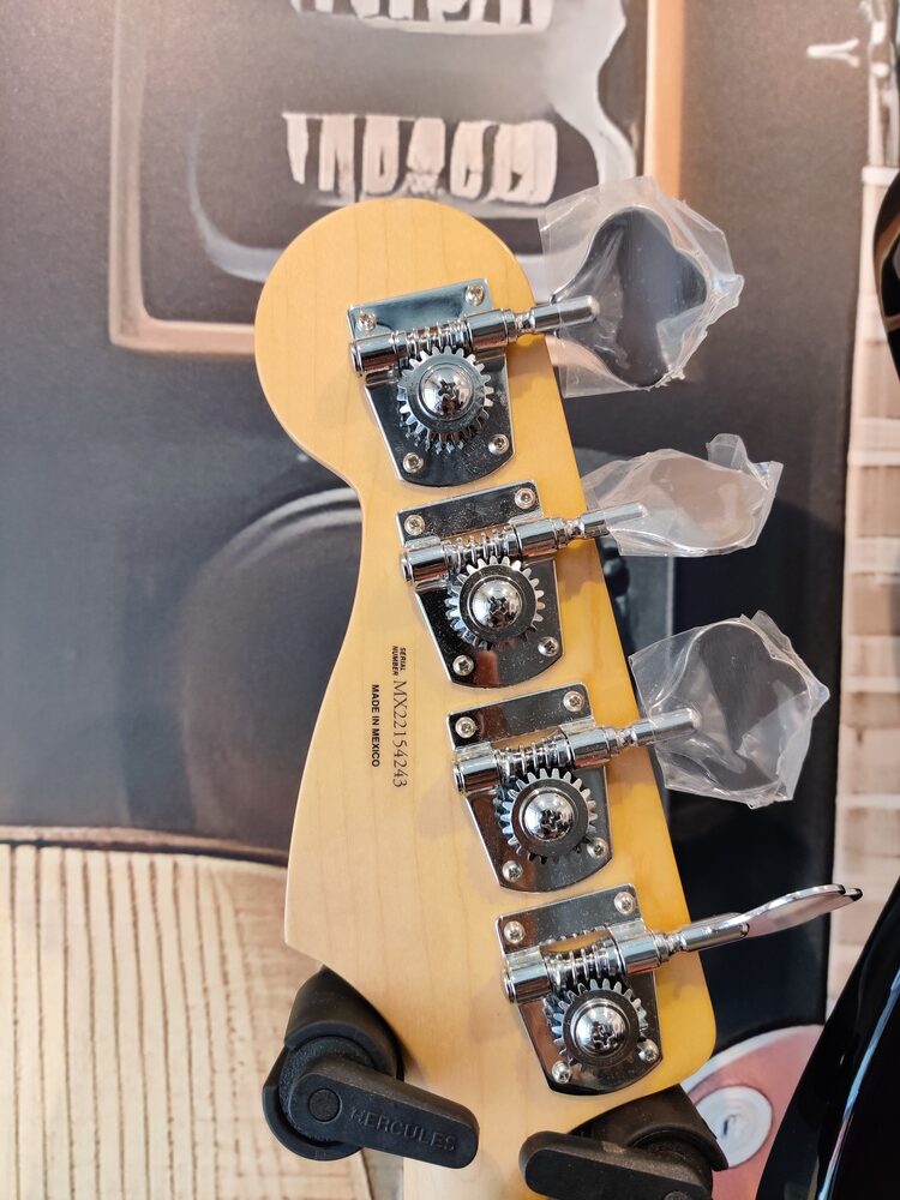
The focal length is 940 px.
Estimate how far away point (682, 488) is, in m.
0.197
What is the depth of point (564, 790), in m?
0.196
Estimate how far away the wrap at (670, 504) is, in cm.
20.3
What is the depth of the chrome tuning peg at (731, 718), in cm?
20.3
